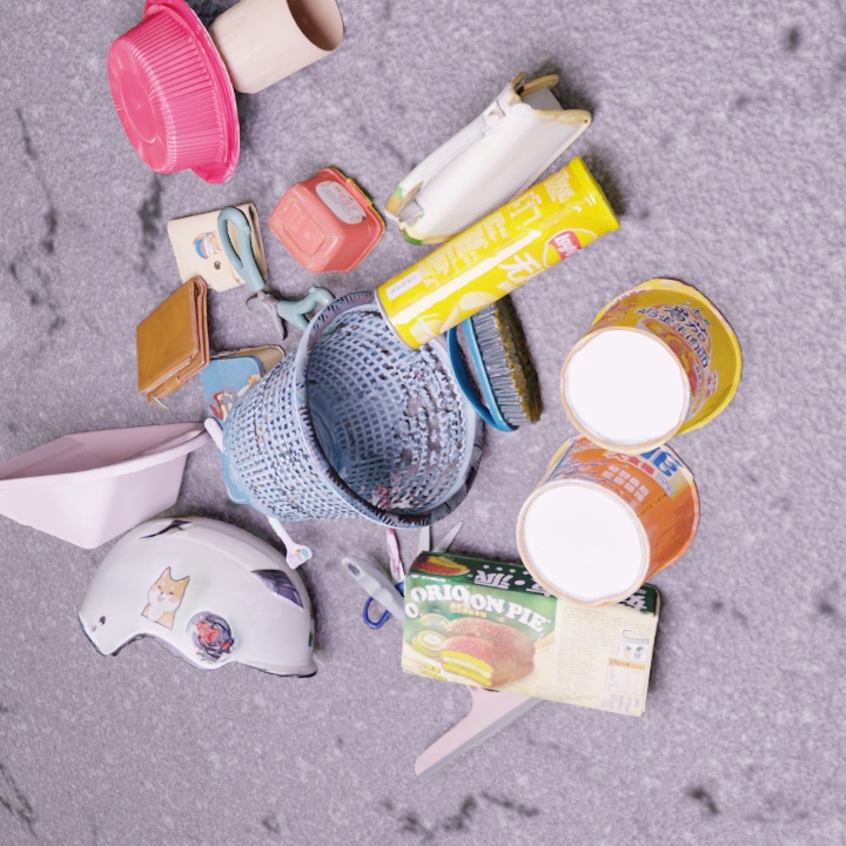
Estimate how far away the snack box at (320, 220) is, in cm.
105.8
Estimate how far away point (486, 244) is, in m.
0.910
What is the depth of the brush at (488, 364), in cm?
102.1
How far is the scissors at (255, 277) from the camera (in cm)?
110.1
